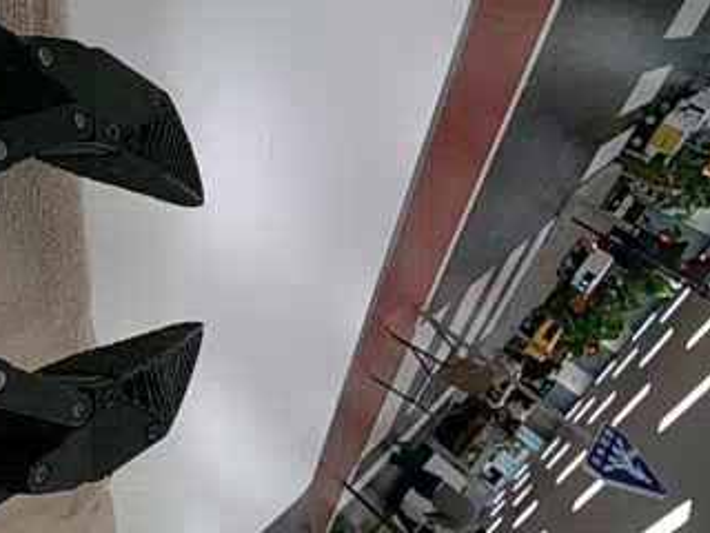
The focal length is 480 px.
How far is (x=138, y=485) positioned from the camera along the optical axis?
469 mm

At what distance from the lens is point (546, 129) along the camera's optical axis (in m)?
3.798

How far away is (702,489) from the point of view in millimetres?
4236

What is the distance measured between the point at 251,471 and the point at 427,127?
520 mm

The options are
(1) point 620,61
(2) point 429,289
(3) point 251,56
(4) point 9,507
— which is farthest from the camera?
(1) point 620,61

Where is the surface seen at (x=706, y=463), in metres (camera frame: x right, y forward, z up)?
(3.395, 4.489, -1.899)

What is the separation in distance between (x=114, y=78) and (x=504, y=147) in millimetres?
3397

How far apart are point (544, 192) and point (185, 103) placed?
5176mm

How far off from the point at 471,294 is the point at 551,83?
2.335 meters

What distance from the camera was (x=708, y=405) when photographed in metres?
5.363

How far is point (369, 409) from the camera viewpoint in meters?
4.485

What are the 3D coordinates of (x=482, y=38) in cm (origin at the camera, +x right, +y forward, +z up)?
(58.9, 218.3, 105.0)

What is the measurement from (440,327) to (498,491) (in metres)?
5.865

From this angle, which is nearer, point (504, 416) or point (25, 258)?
point (25, 258)

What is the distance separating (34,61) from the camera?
0.409 feet

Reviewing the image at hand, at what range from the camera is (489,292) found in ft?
18.367

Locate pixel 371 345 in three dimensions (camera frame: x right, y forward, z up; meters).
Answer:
(0.122, 3.469, -0.568)

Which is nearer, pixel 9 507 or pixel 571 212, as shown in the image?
pixel 9 507

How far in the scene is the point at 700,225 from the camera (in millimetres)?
10076

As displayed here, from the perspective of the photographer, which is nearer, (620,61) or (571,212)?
(620,61)

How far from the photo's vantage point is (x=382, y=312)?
3257 mm

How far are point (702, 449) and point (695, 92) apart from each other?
7.816 meters

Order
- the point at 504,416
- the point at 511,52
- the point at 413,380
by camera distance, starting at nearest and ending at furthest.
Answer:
the point at 511,52, the point at 413,380, the point at 504,416
